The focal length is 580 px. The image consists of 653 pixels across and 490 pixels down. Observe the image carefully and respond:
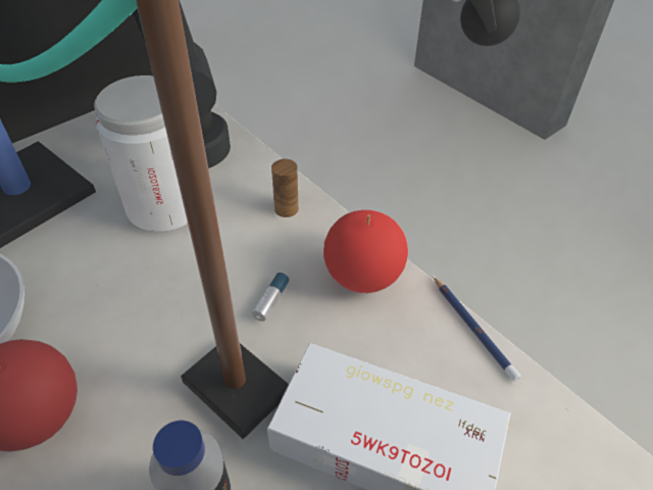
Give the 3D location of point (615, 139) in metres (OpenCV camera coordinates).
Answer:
(0.946, -0.345, 1.928)

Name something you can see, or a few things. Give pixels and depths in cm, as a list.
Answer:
- ball (502, 18): 65.2 cm
- cylinder (285, 187): 59.2 cm
- box (386, 428): 42.5 cm

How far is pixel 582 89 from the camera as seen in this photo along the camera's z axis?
2124 millimetres

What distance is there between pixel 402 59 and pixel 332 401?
201.5 centimetres

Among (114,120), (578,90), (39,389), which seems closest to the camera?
(39,389)

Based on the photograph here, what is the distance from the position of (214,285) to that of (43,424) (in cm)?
17.4

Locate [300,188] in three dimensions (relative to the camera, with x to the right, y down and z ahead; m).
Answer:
(-0.029, -0.064, 0.656)

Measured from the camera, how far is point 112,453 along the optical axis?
0.448 m

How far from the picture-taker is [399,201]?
171.7 cm

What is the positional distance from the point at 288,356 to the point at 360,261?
104 mm

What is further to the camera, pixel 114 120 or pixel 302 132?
pixel 302 132

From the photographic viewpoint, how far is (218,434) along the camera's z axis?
1.510 ft

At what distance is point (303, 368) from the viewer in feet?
1.499

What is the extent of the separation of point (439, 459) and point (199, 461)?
166 millimetres

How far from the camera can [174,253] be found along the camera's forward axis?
0.588 m

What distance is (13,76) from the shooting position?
0.407 metres

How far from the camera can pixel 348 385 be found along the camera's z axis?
1.468 feet

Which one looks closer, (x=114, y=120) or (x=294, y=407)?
(x=294, y=407)
